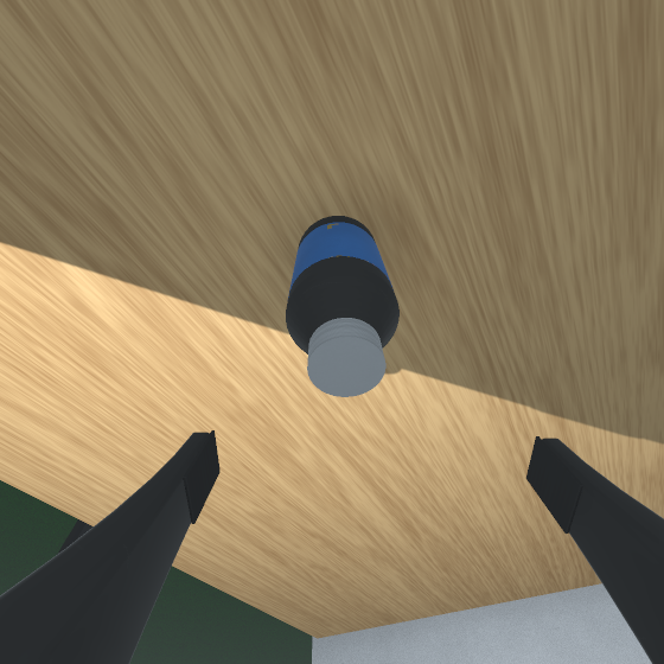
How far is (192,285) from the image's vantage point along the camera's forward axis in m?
0.23

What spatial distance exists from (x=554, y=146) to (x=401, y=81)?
0.314 feet

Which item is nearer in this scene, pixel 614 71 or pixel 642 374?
pixel 614 71

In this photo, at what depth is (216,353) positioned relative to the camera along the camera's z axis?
0.27 m

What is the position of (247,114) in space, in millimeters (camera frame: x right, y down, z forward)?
(-46, -117, 176)

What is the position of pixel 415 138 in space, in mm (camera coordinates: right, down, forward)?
(47, -109, 184)

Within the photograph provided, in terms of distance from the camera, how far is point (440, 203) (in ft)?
0.67

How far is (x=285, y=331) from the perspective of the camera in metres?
0.26

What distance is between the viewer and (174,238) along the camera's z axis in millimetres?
213

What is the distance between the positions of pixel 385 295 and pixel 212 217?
0.13 meters

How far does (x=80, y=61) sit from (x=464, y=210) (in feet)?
0.72

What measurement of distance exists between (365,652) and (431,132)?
869 millimetres

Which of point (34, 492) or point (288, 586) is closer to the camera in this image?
point (34, 492)

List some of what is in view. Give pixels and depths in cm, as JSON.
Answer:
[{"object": "bottle", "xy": [342, 306], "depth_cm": 13.1}]

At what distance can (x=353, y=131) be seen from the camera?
18.1 cm

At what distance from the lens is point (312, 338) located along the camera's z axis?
0.13 meters

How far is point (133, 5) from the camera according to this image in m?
0.15

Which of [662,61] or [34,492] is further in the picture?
[34,492]
